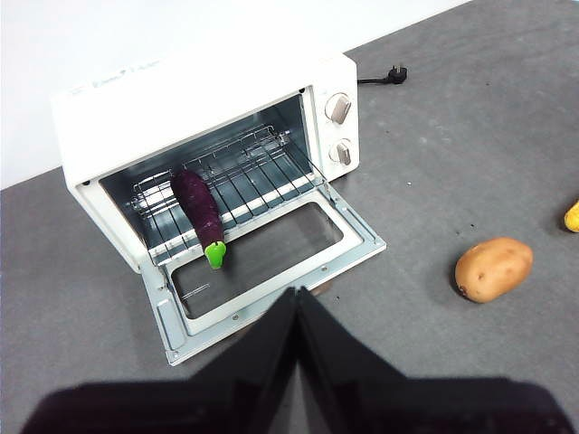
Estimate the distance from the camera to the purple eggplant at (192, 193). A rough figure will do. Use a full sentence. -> The camera is separated from the purple eggplant at (192, 193) by 21 inches.
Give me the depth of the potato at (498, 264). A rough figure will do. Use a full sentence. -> The potato at (498, 264) sits 18 inches from the camera.
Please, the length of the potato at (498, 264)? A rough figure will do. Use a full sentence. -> Based on the photo, the length of the potato at (498, 264) is estimated at 4 inches.
